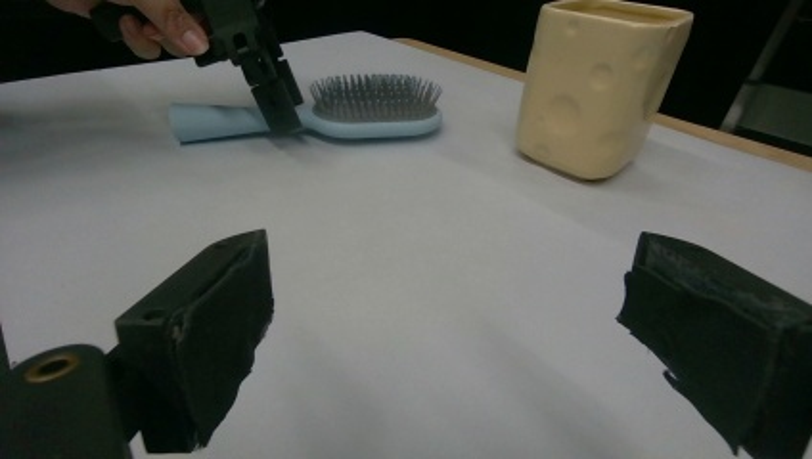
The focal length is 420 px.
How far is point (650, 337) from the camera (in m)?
0.080
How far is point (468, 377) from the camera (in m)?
0.176
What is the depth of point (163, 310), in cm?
6.0
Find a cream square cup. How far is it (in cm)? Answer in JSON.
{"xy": [608, 43], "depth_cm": 25.4}
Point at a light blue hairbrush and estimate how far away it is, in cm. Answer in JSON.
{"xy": [376, 106], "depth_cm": 33.8}
